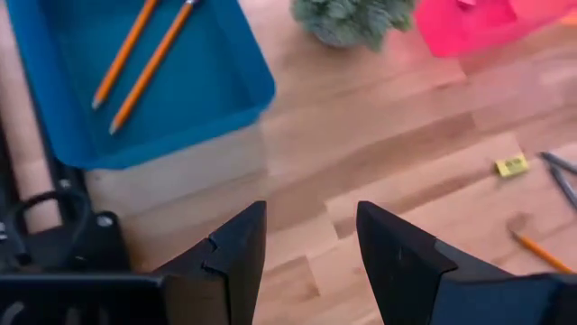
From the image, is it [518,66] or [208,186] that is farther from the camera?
[518,66]

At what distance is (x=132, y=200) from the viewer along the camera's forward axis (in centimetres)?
28.6

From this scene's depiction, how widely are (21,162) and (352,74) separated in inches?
14.11

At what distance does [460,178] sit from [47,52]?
0.46 meters

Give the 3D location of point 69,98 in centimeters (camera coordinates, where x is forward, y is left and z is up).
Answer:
(28.2, 21.5, 6.5)

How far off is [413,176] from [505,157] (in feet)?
0.45

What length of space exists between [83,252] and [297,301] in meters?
0.20

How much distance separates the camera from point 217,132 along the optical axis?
0.962ft

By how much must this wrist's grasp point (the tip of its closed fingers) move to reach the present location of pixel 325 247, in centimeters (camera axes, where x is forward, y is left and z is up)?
(20.0, -2.7, -6.8)

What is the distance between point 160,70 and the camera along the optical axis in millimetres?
316

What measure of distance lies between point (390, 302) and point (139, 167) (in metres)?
0.28

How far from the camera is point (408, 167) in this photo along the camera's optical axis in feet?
1.14

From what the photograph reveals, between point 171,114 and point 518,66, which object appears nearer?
point 171,114

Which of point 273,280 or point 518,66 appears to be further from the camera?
point 518,66

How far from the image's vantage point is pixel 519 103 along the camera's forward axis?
396mm

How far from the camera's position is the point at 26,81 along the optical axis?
0.29 m

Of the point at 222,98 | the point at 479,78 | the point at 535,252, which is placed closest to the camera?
the point at 222,98

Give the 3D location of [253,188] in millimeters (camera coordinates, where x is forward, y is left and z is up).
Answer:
(310, 39, -24)

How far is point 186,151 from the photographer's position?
0.30 m

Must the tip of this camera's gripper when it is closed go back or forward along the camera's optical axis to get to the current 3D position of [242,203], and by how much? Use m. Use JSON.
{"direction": "forward", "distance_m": 0.195}

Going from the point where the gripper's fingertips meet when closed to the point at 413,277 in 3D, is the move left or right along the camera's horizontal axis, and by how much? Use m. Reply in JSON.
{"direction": "right", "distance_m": 0.019}

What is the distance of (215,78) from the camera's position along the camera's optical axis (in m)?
0.33

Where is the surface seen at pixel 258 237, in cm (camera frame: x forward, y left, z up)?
(8.5, 0.9, -2.1)

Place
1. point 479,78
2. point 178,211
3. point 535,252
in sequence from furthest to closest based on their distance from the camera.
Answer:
point 479,78, point 535,252, point 178,211

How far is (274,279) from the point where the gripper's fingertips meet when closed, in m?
0.21

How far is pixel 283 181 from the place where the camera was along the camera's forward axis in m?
0.32

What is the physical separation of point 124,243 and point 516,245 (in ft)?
1.44
